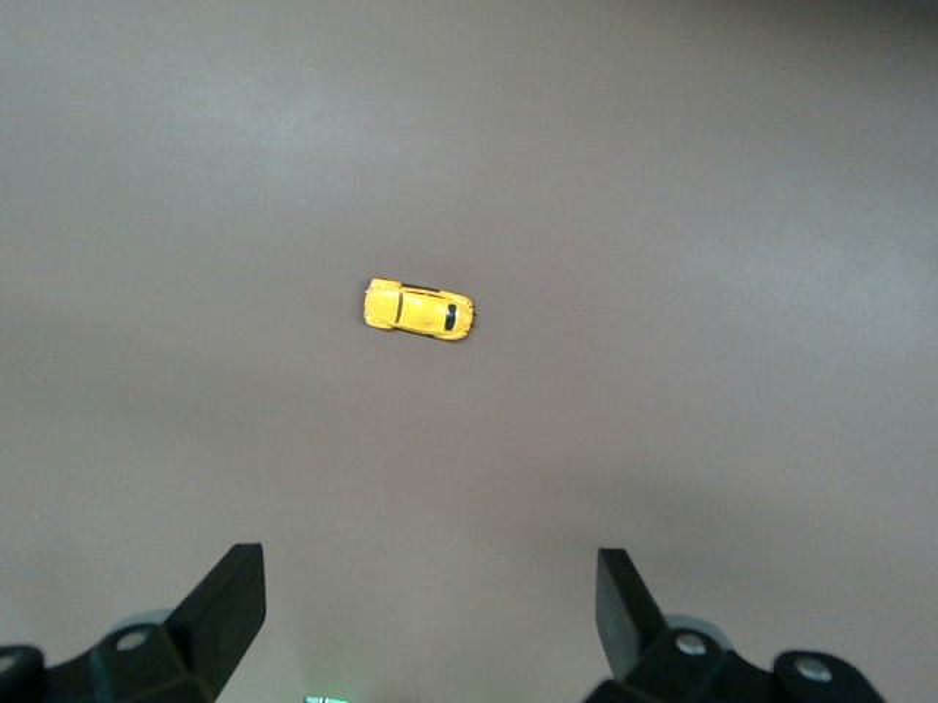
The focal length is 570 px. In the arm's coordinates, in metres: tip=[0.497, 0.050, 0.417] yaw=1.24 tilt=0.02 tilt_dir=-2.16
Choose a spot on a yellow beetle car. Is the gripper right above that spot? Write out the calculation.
Yellow beetle car: pixel (437, 314)
Going straight down, the gripper lands at: (466, 366)
Offset right in the image ≈ -0.026 m
Offset up in the image ≈ 0.055 m
Image right, in the arm's axes = (cos(yaw), sin(yaw)) = (cos(1.24), sin(1.24)) = (0.325, 0.946)
Image up, in the arm's axes = (-sin(yaw), cos(yaw)) = (-0.946, 0.325)
Move = offset right × image right + offset up × image up = -0.026 × (0.325, 0.946) + 0.055 × (-0.946, 0.325) = (-0.060, -0.007) m
New position = tip + move = (0.497, 0.050) + (-0.060, -0.007) = (0.437, 0.043) m
Length of the move = √((-0.060)² + (-0.007)²) = 0.060 m
Lined up (within 0.02 m)? 0.060 ≥ 0.02, so no
